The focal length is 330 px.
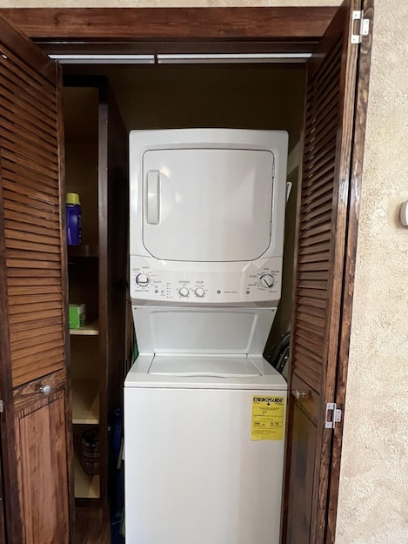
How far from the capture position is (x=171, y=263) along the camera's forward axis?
61.2 inches

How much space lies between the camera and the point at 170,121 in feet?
7.34

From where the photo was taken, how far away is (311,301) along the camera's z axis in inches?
48.3

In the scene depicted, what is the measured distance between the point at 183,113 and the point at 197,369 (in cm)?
162

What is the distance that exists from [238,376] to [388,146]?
1.04m

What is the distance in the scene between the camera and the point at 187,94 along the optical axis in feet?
7.32

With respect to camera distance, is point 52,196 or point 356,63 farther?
point 52,196

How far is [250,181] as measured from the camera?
1583 millimetres

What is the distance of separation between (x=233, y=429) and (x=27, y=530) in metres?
0.88

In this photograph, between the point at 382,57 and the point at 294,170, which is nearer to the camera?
the point at 382,57

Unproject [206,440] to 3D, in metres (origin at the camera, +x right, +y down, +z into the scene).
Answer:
(0.01, 0.75, 1.40)

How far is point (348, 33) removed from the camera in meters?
1.00

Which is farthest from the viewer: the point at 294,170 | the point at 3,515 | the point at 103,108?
the point at 294,170

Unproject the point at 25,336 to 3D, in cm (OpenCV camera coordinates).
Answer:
(-63, 23, 110)

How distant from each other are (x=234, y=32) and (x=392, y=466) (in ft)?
5.58

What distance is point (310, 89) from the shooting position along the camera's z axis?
1349 mm

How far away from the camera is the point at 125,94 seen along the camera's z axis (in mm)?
2190

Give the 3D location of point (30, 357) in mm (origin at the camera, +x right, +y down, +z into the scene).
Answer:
(-624, 306, 1114)

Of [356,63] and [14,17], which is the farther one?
[14,17]

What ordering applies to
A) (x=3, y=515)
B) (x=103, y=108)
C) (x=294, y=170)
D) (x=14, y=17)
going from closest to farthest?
(x=3, y=515) < (x=14, y=17) < (x=103, y=108) < (x=294, y=170)

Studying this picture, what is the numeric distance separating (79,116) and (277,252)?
1273 mm

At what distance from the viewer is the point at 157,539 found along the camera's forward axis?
1.38m

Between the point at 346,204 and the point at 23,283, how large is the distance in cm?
105
